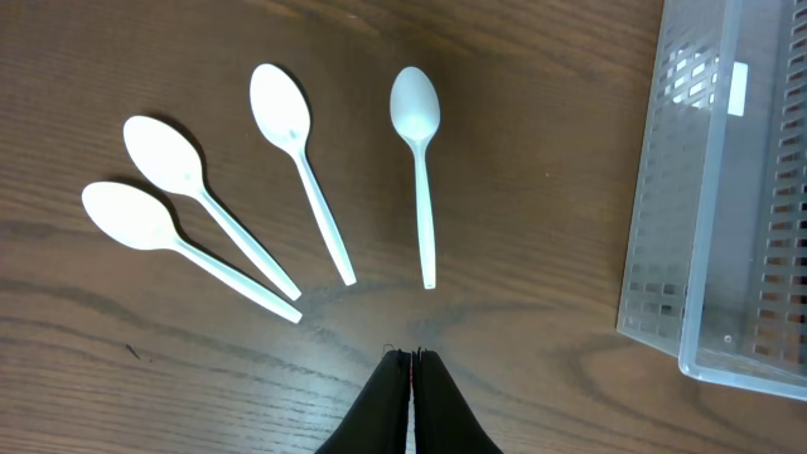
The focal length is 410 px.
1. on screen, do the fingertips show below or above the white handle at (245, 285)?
Below
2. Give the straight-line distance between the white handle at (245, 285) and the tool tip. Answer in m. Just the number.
0.227
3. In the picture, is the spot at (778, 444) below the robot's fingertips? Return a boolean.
True
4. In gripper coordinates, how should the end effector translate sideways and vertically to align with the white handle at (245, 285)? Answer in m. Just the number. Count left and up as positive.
[0.115, -0.093]
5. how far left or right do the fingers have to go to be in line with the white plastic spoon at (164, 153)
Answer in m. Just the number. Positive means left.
0.172
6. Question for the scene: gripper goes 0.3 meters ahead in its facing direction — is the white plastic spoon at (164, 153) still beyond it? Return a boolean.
False
